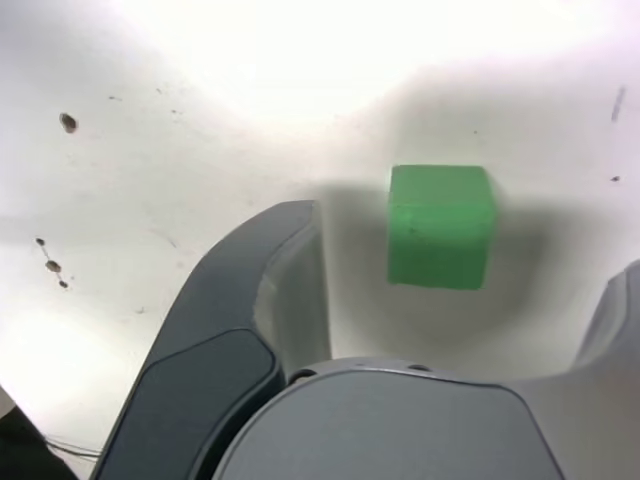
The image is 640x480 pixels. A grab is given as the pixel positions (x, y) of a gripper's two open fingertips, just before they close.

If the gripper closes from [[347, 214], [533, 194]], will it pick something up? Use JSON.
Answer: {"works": true}

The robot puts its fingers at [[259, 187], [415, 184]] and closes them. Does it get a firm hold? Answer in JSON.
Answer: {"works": false, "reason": "finger_hits_object"}

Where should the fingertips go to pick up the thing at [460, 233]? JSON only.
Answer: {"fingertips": [[367, 208], [505, 217]]}

